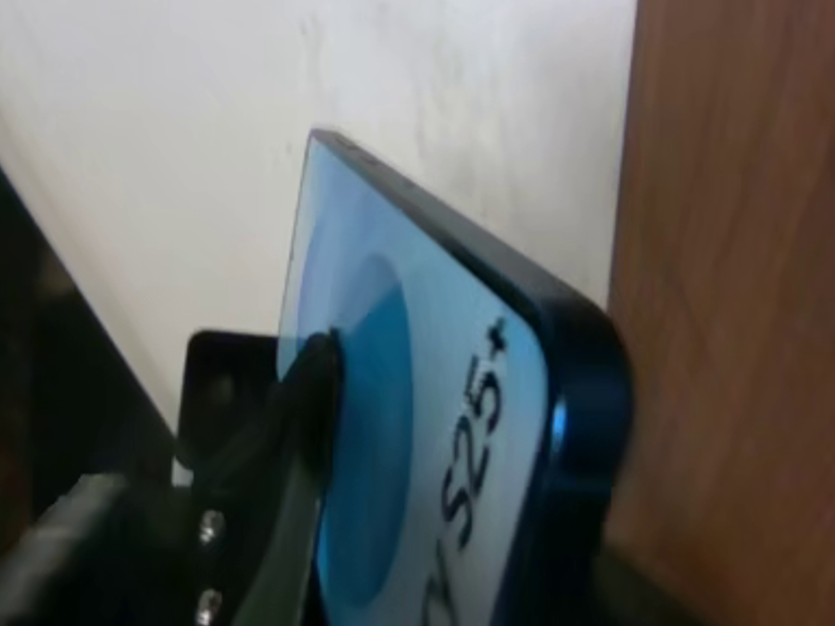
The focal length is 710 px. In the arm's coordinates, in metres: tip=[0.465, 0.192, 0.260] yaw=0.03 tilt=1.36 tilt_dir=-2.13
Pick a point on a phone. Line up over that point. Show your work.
Phone: pixel (485, 411)
Going straight down, the gripper lands at: (403, 477)
Offset right in the picture ≈ -0.007 m (measured in the arm's xy plane; from this camera angle, the point appears right of the landing spot)
Offset up in the picture ≈ 0.027 m
Picture right, in the arm's axes = (cos(yaw), sin(yaw)) = (cos(0.03), sin(0.03)) = (1.000, 0.030)
Picture up, in the arm's axes = (-sin(yaw), cos(yaw)) = (-0.030, 1.000)
Move = offset right * picture right + offset up * picture up = -0.007 * (1.000, 0.030) + 0.027 * (-0.030, 1.000) = (-0.008, 0.027) m
New position = tip + move = (0.465, 0.192) + (-0.008, 0.027) = (0.457, 0.219) m
Length of the move = sqrt((-0.008)^2 + 0.027^2) = 0.028 m
Already lined up (within 0.02 m)? 0.028 >= 0.02, so no
